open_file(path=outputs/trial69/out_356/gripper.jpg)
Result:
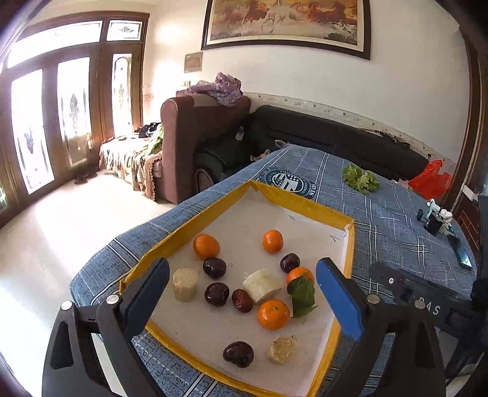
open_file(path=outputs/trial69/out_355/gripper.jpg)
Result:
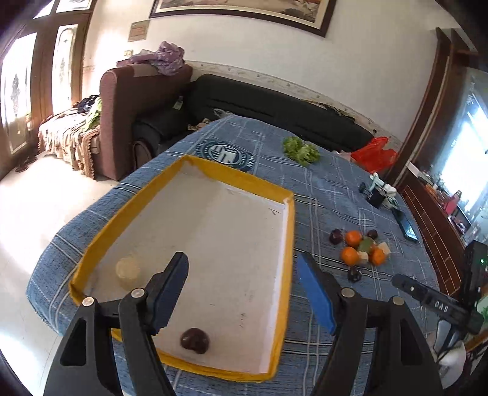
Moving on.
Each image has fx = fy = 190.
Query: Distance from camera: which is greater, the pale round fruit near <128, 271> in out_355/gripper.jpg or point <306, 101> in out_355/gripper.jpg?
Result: Point <306, 101> in out_355/gripper.jpg
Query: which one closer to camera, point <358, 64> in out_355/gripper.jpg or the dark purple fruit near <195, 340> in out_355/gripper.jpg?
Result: The dark purple fruit near <195, 340> in out_355/gripper.jpg
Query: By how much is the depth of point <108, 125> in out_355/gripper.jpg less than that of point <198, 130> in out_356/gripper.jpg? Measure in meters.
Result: 0.381 metres
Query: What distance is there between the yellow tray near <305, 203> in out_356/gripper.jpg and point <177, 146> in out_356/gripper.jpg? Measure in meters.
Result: 1.169 metres
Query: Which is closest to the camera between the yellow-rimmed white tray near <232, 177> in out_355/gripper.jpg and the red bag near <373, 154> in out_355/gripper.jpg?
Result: The yellow-rimmed white tray
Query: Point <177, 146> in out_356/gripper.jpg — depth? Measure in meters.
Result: 1.261 metres
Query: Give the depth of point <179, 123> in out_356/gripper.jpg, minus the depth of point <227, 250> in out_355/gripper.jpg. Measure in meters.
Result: 0.905 metres
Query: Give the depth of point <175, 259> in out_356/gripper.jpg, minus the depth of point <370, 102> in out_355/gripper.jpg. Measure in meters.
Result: -1.052 metres
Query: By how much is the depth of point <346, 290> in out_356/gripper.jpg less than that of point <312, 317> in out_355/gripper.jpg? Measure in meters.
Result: 0.138 metres
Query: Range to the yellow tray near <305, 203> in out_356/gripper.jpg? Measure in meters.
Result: 0.352 metres
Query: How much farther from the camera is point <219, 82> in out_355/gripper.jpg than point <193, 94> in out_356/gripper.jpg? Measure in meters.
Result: 0.193 metres
